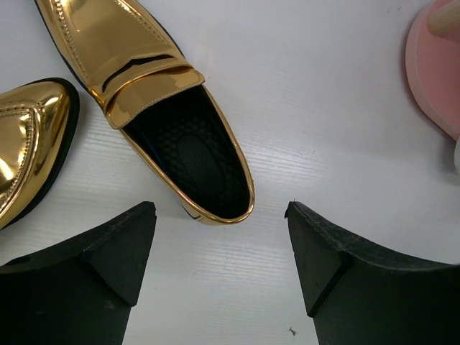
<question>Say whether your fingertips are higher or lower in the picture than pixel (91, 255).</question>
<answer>Higher</answer>
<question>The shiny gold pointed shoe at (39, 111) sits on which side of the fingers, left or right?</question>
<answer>Left</answer>
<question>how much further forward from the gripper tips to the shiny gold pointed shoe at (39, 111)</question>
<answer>0.096 m</answer>
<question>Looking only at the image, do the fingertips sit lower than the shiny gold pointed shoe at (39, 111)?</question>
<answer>Yes</answer>
